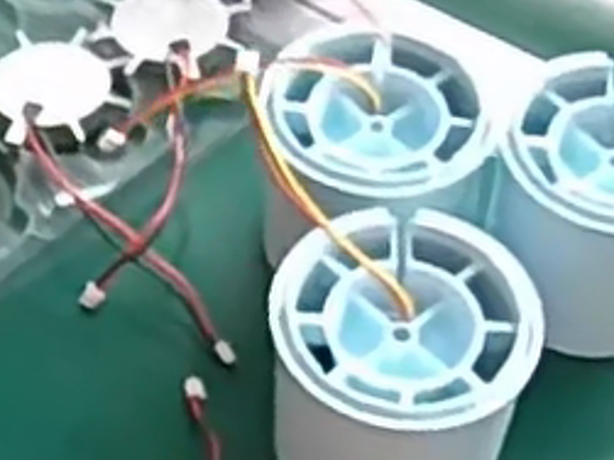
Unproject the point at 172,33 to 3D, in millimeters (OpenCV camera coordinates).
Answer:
(-38, -55, 412)

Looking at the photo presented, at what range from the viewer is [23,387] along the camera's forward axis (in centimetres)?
36.3

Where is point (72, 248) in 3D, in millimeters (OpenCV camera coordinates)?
(-60, 5, 373)

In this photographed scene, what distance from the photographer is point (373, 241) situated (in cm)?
32.7

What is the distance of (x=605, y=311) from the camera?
36.2 centimetres

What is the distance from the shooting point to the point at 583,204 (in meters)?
0.336

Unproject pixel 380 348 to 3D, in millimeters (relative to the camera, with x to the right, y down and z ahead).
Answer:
(15, 25, 319)

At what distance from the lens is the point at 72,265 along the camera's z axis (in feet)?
1.218

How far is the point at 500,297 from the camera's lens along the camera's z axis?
318 mm

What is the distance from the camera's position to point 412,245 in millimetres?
328

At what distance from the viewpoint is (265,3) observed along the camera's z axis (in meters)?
0.425

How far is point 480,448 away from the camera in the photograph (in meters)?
0.344
